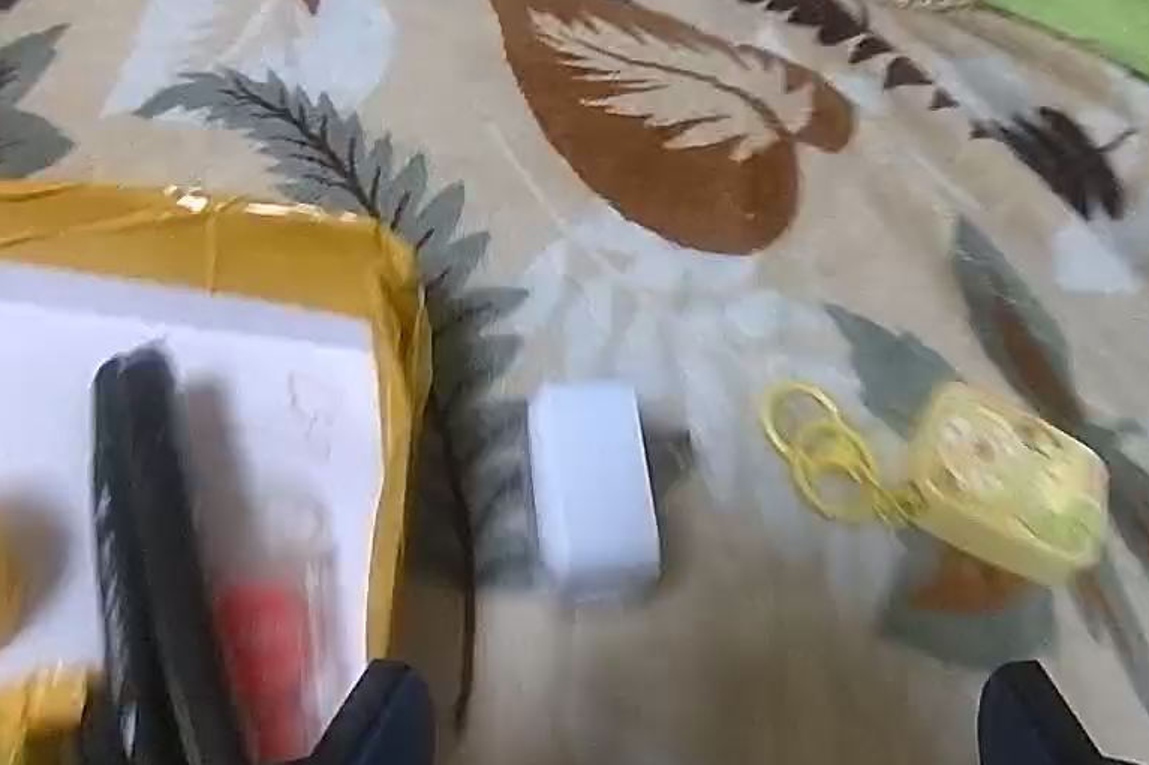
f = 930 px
Question: Can you confirm whether the smaller white USB charger is narrower than 6 cm? True or false?
Answer: True

Question: Horizontal direction for moving the smaller white USB charger to the yellow keychain toy? (left/right)
Answer: right

